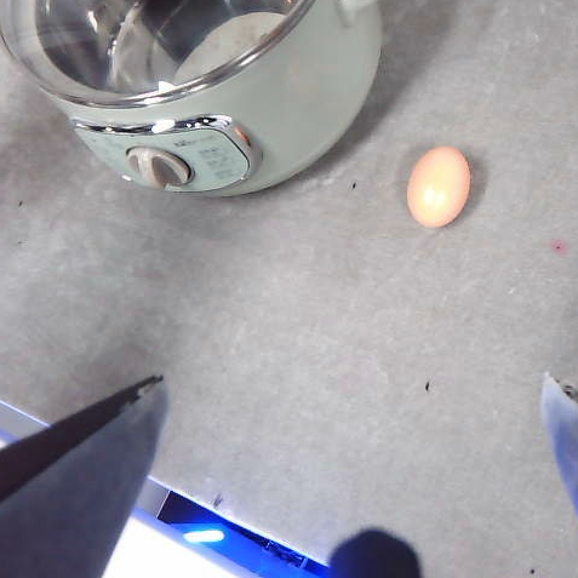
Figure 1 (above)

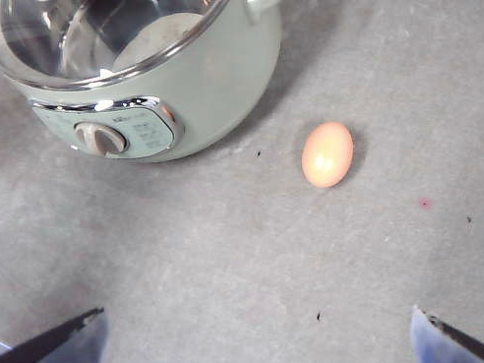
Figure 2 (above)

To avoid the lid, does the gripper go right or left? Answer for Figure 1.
right
